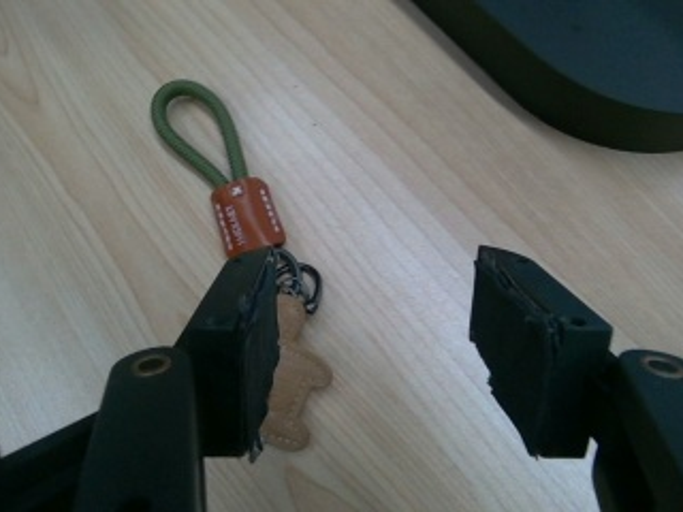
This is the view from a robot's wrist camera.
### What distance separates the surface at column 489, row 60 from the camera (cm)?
~21.3 centimetres

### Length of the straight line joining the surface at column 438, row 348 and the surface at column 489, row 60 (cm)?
~13.3 centimetres

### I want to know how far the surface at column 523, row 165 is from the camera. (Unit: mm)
~205 millimetres

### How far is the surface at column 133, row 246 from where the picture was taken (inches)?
~8.0 inches

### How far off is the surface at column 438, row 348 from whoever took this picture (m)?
~0.183 metres

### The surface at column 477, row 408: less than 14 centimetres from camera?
no

